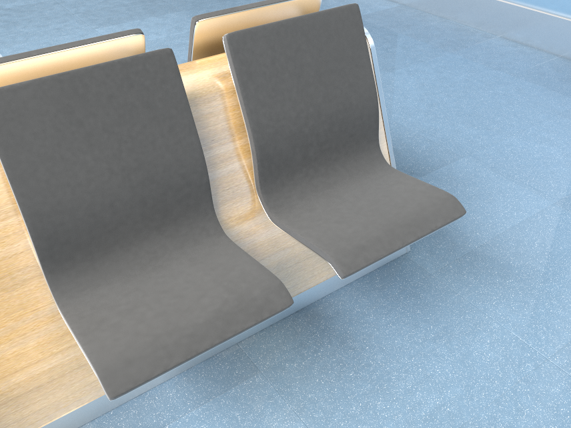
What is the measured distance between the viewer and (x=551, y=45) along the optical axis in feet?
12.6

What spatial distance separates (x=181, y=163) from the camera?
5.37ft

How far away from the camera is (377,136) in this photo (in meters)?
2.03

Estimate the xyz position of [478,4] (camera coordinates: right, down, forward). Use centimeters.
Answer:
(140, -152, 421)

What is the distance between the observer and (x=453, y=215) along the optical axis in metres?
1.78

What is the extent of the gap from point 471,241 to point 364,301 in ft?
1.82

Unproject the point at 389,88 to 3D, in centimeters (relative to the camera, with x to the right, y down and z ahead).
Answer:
(62, -75, 348)

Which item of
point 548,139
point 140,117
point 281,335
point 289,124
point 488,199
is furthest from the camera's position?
point 548,139

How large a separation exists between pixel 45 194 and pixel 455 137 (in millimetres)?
2119

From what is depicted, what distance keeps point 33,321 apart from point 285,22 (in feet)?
3.57

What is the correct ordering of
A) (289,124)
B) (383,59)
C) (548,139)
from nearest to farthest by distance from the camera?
(289,124) < (548,139) < (383,59)

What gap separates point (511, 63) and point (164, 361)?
3.21 m

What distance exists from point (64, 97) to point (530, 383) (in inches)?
59.9

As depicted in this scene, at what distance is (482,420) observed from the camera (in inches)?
65.0

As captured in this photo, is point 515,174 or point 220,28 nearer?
point 220,28

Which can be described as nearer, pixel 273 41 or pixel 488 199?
pixel 273 41

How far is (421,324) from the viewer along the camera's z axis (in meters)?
1.95

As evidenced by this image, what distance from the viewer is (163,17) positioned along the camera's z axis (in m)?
4.68

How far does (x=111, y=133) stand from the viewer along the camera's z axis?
5.01ft

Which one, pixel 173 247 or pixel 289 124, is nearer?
pixel 173 247

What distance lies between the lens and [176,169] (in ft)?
5.36

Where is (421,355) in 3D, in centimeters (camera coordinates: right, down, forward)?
(42, 44, 184)

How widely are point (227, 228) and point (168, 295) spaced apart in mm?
362
